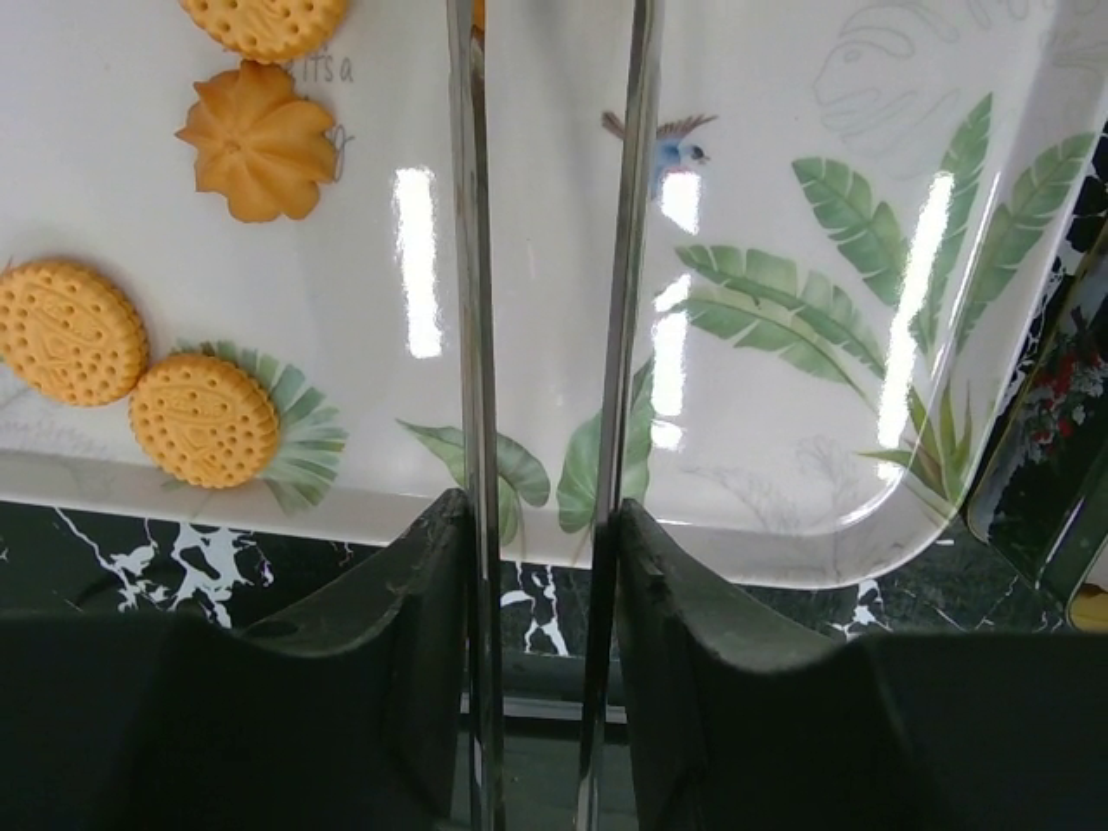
(1) From the camera's view, to reach the leaf-patterned tray near (871, 160), which way must the round orange cookie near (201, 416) travel horizontally?
Solution: right
(2) Ignoring left and right, is the leaf-patterned tray near (871, 160) up or down from the round orange cookie in the picture?
Solution: up
(3) Is the round orange cookie narrow enough to fit between fingers that open to 1.3 inches? Yes or no?
Solution: No
